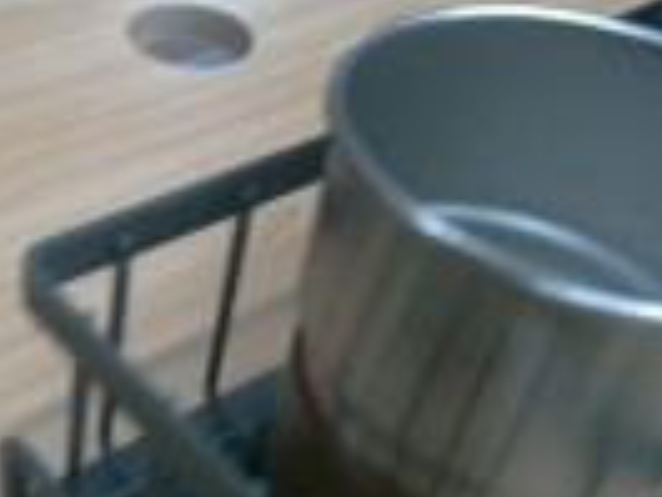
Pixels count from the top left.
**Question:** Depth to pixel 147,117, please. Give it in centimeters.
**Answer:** 38.4 centimeters.

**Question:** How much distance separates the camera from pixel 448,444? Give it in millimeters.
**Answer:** 164 millimeters.

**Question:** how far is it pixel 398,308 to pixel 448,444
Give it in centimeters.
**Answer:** 2.2 centimeters.

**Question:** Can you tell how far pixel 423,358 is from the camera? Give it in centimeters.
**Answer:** 15.8 centimeters.

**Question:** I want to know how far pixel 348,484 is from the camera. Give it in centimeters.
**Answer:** 18.1 centimeters.

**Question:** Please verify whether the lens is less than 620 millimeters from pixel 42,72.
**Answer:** Yes.

